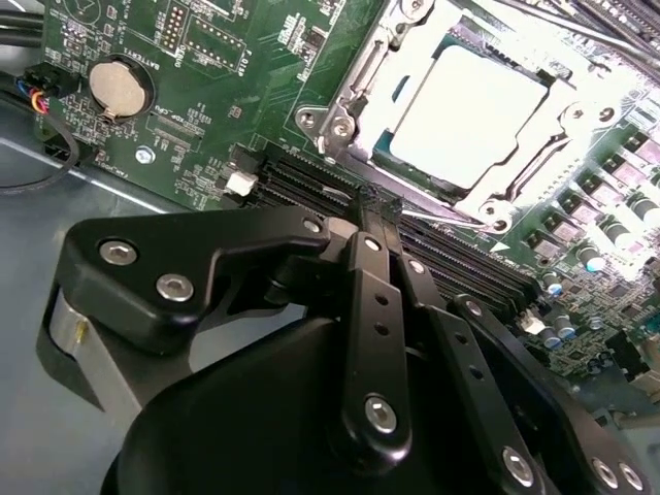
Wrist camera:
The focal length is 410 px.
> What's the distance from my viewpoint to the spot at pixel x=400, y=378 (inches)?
3 inches
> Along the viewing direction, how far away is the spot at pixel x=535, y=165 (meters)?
0.16 meters
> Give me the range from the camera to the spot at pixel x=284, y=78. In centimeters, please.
15 centimeters
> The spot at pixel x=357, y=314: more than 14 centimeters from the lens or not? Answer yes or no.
no
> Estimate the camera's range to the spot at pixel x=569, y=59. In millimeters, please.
136 millimeters
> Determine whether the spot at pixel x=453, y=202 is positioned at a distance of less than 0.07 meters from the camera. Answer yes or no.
no
